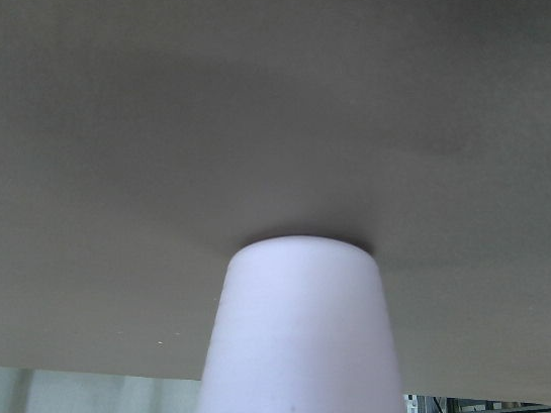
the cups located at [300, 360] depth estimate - 13 centimeters
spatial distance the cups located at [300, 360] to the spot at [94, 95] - 9 centimeters
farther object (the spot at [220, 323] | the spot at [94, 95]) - The spot at [220, 323]
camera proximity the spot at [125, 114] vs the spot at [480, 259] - The spot at [125, 114]
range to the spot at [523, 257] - 17 centimeters
